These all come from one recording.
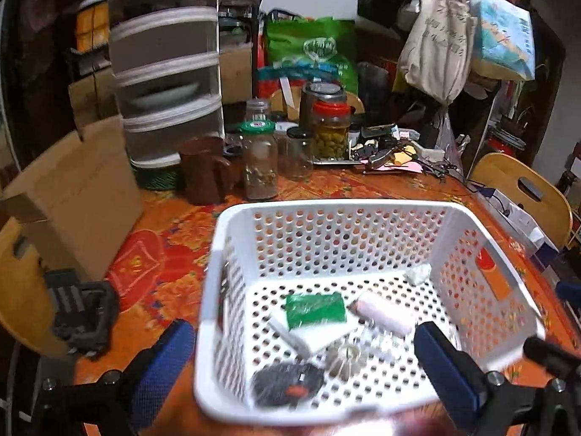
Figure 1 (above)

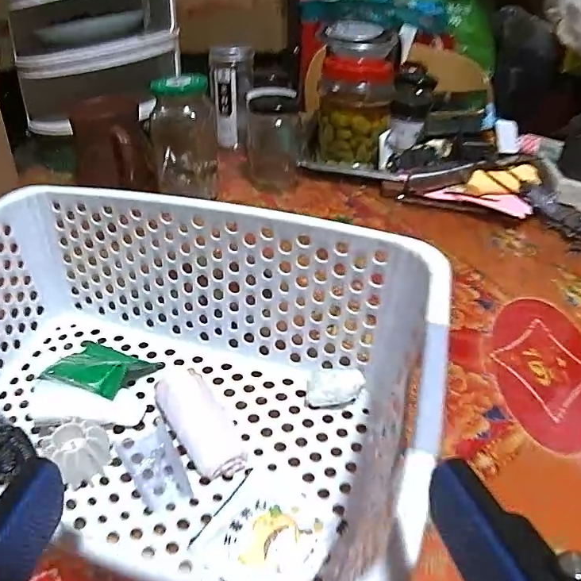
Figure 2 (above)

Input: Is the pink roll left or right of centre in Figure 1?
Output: right
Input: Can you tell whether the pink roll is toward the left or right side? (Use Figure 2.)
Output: left
